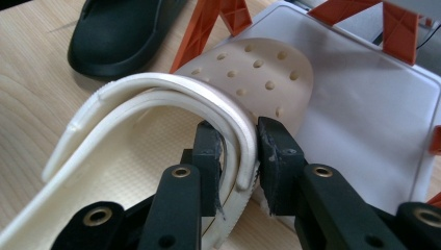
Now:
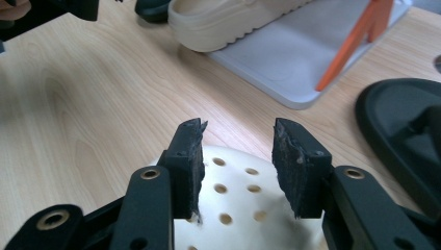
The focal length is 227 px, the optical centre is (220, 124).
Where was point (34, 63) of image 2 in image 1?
out of view
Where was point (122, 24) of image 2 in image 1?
[43, 79]
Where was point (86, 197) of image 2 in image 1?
out of view
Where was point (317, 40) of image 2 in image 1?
[368, 144]
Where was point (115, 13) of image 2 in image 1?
[29, 51]
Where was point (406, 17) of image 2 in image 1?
out of view
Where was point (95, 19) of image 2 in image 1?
moved
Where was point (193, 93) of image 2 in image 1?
out of view
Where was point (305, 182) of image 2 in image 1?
on the gripper
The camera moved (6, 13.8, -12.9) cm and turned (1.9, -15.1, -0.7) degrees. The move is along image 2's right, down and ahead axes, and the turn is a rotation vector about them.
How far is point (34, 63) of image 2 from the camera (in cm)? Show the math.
Same point in image 1: out of view, so can't triangulate
Estimated depth ≈ 36.8 cm
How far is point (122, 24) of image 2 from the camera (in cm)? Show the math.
Same point in image 1: (43, 79)
Lens distortion: small
With the camera's turn undone = (43, 79) rotated by (-1.9, 15.1, 0.7) degrees = (125, 91)
Parallax in y = 91 − 24 = 67 px
Pixels from centre = 91 − 124 = -33 px
Depth = (focal length × move down − pixels from centre × move ahead) ÷ parallax = (227 × 13.8 − (-33) × (-12.9)) ÷ 67 = (3132.6 − 425.7) ÷ 67 = 2706.9 ÷ 67 = 40.4 cm
